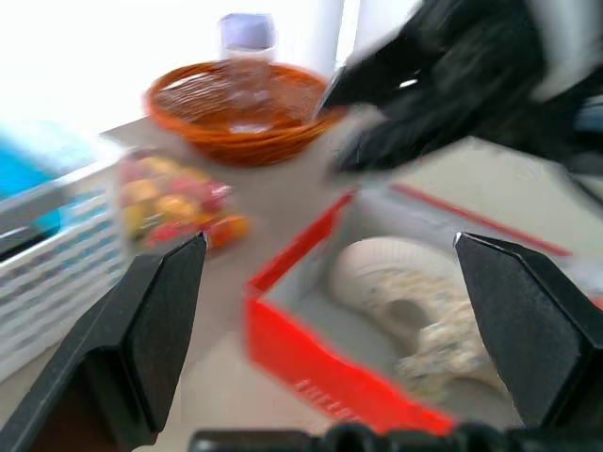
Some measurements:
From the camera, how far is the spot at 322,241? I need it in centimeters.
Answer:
30.0 centimetres
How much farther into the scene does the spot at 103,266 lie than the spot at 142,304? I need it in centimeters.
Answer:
20.1 centimetres
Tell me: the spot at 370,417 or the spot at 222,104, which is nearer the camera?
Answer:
the spot at 370,417
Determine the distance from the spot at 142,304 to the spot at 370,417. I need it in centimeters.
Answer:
18.6 centimetres
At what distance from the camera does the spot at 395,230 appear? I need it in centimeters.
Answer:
28.3 centimetres
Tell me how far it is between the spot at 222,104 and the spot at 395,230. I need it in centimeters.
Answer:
36.7 centimetres
